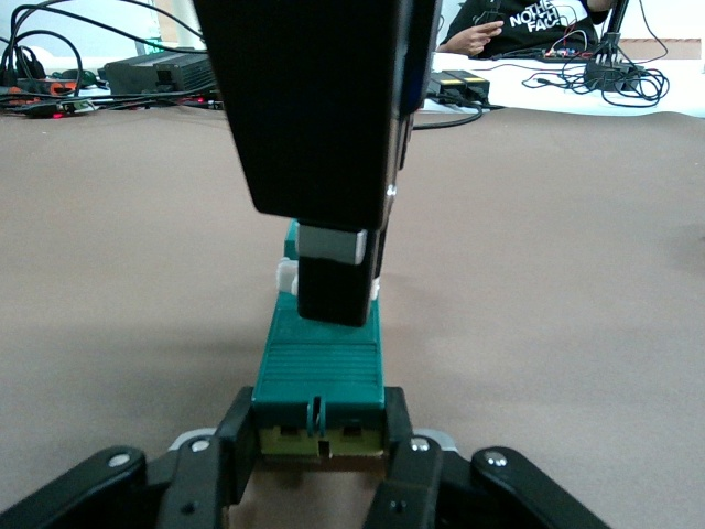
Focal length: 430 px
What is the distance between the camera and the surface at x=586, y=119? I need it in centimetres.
55.2
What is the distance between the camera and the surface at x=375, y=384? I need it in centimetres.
14.1
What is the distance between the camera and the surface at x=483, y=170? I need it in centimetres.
39.6
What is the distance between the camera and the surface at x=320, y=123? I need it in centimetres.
9.3
